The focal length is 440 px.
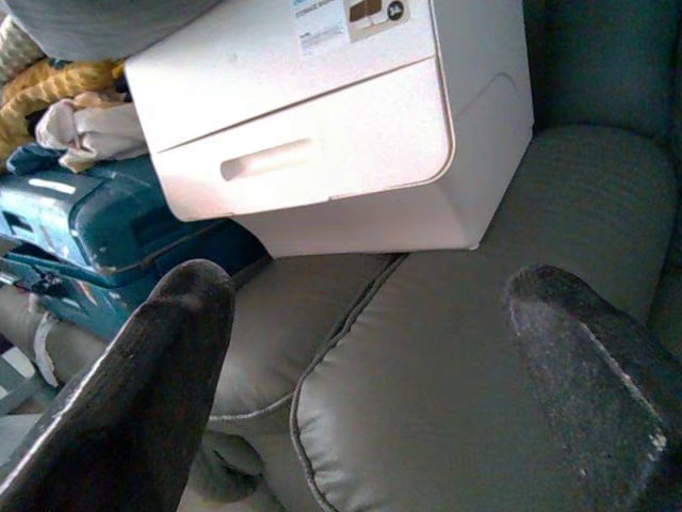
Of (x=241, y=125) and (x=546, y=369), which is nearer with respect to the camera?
(x=546, y=369)

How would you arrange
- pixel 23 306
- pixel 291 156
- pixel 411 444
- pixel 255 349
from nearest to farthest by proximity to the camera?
pixel 411 444 < pixel 291 156 < pixel 255 349 < pixel 23 306

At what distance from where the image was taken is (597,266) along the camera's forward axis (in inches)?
15.14

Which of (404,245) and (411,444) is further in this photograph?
(404,245)

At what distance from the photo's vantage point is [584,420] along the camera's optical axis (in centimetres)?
7.2

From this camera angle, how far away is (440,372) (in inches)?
12.32

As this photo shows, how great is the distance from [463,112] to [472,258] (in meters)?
0.136

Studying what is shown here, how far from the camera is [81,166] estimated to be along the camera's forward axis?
2.045 ft

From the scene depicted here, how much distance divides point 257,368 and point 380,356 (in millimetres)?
132

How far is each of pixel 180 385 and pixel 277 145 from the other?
32.2 centimetres

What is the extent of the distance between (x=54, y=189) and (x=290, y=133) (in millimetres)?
422

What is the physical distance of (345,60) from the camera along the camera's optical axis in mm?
311

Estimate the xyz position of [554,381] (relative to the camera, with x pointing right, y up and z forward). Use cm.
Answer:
(4.0, -2.4, 8.2)

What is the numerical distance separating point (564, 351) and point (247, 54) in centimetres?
35.3

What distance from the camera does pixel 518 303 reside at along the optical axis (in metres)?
0.095

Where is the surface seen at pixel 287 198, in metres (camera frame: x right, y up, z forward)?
(-0.052, 0.052, 0.396)

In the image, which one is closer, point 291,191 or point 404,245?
point 291,191

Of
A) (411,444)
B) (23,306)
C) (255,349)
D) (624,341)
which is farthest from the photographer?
(23,306)

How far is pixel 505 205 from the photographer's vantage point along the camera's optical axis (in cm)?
46.4

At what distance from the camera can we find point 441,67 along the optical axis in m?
0.294

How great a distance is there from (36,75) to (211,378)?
31.17 inches

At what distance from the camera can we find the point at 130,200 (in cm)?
52.0

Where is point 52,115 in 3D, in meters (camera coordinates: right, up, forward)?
(-0.397, 0.191, 0.589)
